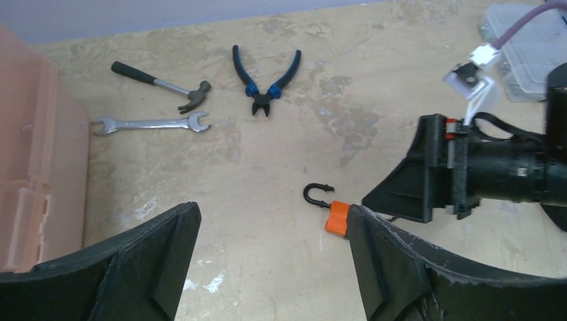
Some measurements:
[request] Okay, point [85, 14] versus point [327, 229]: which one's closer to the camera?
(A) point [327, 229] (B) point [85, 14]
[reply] (A) point [327, 229]
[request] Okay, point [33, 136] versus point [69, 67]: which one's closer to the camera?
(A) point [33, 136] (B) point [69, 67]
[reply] (A) point [33, 136]
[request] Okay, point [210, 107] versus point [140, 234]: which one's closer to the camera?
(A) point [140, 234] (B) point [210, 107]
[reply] (A) point [140, 234]
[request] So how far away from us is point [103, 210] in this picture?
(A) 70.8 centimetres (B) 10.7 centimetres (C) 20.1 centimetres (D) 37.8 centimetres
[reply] (D) 37.8 centimetres
